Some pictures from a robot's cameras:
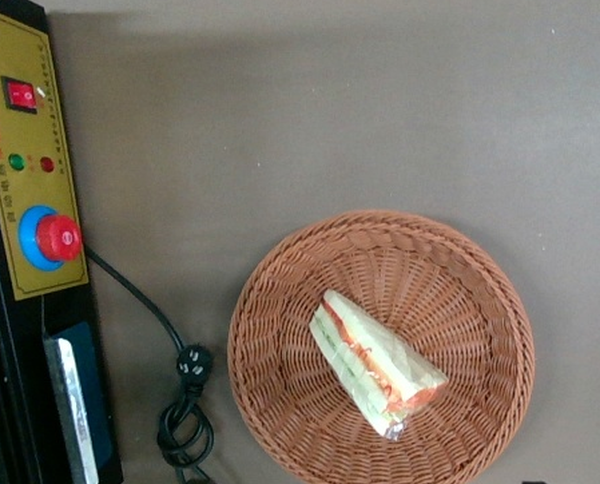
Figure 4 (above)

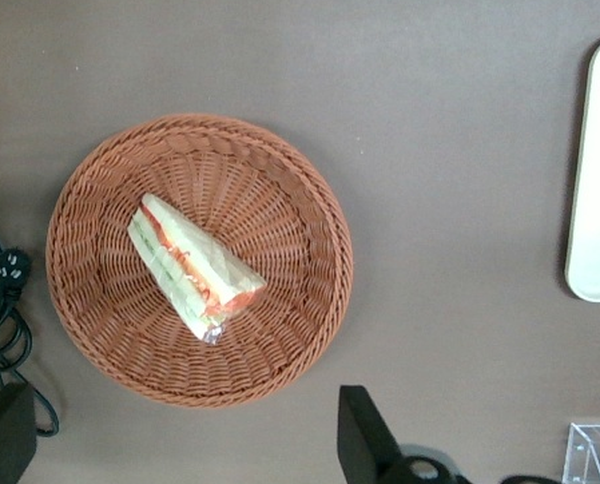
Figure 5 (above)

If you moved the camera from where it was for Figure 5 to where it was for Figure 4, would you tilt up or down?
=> up
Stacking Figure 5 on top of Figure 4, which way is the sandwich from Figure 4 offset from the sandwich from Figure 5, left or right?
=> right
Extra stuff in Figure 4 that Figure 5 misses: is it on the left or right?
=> left
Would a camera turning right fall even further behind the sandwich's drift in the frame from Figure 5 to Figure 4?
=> no
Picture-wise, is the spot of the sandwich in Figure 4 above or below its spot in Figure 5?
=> below
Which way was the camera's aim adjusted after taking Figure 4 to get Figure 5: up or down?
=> down
